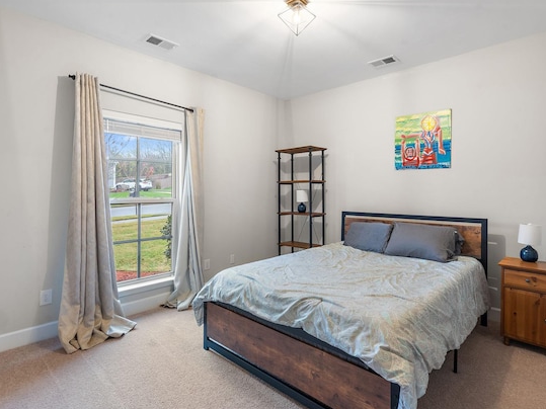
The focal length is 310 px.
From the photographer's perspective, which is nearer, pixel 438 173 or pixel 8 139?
pixel 8 139

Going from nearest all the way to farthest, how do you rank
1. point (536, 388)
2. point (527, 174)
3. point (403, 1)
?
1. point (536, 388)
2. point (403, 1)
3. point (527, 174)

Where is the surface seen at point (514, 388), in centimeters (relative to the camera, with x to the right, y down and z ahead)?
(151, 115, 190)

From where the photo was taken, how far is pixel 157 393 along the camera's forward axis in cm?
195

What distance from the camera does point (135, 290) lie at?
323cm

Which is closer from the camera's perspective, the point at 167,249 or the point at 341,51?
the point at 341,51

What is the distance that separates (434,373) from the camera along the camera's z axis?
6.75ft

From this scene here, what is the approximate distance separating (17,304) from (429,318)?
3027 millimetres

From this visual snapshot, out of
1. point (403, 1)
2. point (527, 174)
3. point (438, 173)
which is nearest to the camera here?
point (403, 1)

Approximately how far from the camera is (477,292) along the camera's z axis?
8.27 feet

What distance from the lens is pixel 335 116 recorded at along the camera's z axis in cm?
413

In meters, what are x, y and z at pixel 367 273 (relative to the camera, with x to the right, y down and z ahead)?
(0.73, 0.54, 2.39)

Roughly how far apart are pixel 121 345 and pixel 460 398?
96.9 inches

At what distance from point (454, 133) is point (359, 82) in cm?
133

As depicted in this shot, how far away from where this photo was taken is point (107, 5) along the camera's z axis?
8.00 feet

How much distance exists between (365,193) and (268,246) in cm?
158

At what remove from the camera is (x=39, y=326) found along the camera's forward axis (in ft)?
8.70

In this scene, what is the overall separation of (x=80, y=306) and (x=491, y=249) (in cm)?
376

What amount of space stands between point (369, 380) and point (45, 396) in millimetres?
1928

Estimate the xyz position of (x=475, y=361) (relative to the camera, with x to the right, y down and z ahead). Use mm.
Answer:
(1478, 1148, 2223)

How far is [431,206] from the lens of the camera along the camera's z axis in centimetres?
335

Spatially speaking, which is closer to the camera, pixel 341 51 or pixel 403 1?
pixel 403 1

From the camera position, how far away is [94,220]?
8.98 feet
